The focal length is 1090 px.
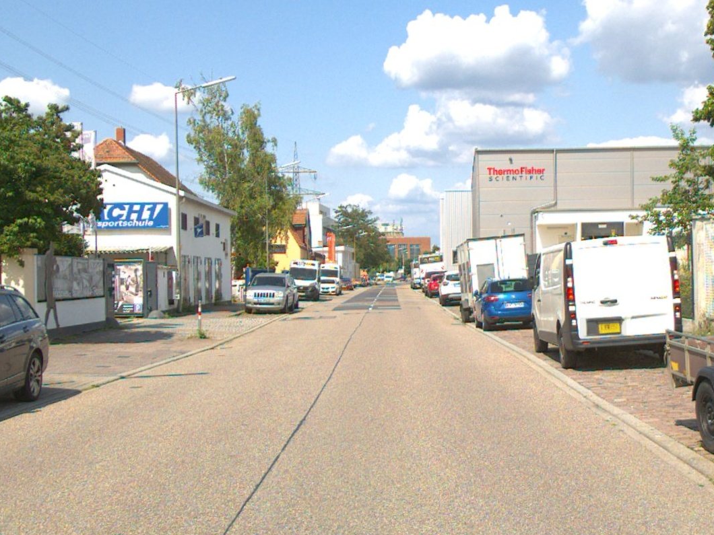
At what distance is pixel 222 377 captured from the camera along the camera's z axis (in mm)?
17094

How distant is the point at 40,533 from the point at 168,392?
8377 mm

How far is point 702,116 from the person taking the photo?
95.1 ft

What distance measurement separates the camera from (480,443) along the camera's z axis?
994 cm

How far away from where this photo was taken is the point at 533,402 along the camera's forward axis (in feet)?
43.0

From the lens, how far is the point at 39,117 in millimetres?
27242

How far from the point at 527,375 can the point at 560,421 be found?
4.99 meters

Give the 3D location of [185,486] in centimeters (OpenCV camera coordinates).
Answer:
(-126, 154, 806)

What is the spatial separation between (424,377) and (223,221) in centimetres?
4099

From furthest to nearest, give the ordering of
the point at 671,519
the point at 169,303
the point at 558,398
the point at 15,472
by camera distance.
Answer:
1. the point at 169,303
2. the point at 558,398
3. the point at 15,472
4. the point at 671,519

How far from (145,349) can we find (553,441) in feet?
54.2

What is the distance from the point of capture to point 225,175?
220 feet

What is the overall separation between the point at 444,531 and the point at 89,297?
26.3 metres

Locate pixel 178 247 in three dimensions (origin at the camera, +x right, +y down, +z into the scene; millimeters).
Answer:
(-7140, -734, 43914)

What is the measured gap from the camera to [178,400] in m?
13.9

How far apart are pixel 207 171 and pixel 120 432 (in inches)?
2246

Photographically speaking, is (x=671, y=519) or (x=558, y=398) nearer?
(x=671, y=519)

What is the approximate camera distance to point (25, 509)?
24.6 feet

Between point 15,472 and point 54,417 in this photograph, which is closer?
point 15,472

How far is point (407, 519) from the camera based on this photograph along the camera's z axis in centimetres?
679

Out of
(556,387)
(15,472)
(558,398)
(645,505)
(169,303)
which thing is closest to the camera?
(645,505)

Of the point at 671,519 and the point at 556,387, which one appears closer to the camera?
the point at 671,519

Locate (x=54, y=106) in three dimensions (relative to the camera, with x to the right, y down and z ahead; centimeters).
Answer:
(-744, -378, 2726)
